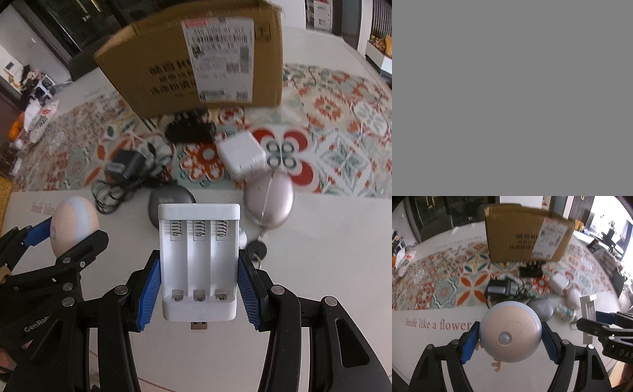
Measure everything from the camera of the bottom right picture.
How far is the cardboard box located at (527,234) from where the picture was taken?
20.4 centimetres
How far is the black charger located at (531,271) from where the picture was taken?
24.2 centimetres
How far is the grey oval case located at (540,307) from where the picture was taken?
18.8 centimetres
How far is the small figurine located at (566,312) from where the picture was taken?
19.3 centimetres
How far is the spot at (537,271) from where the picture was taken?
24.6 centimetres
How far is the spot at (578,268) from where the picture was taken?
30.2 centimetres
